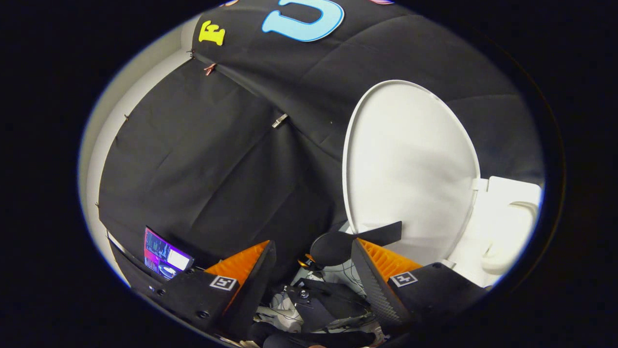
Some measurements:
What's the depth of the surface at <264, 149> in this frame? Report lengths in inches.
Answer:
~34.9 in
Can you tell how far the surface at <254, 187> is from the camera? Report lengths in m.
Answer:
~0.865 m
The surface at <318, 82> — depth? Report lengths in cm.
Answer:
~62.6 cm
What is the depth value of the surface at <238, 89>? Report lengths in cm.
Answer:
~78.4 cm
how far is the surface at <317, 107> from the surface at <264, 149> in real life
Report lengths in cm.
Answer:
~40.3 cm
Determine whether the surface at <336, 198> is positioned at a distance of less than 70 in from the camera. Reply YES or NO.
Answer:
YES
